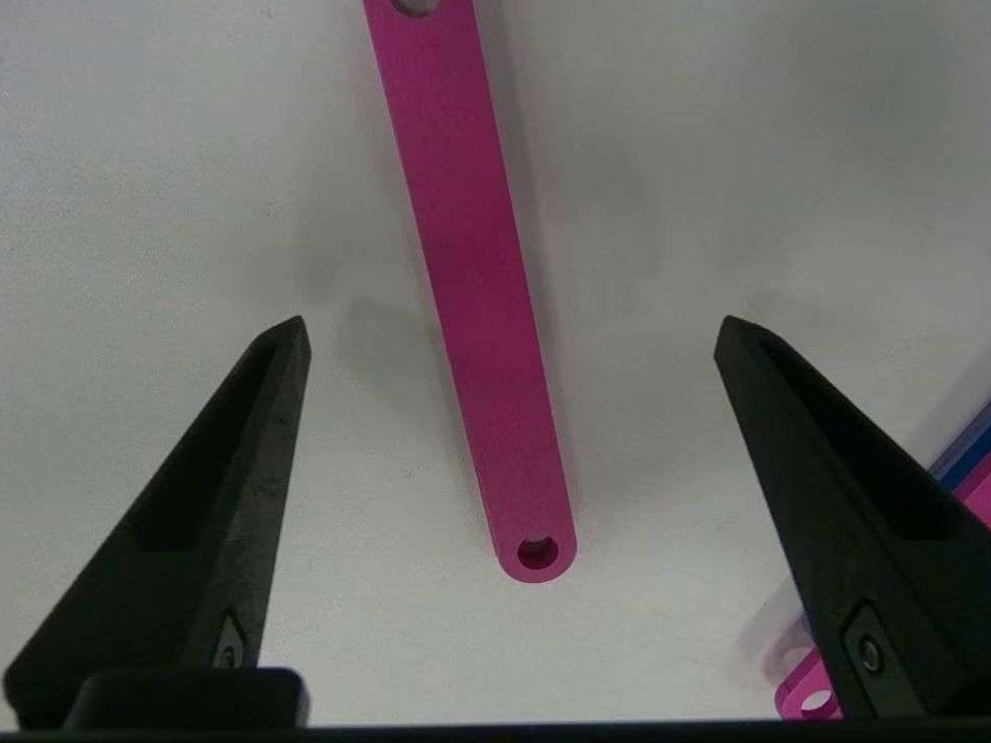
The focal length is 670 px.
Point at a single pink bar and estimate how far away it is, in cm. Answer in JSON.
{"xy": [474, 289], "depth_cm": 12.9}
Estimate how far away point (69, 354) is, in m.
0.133
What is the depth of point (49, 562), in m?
0.147
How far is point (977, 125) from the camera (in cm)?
13.1
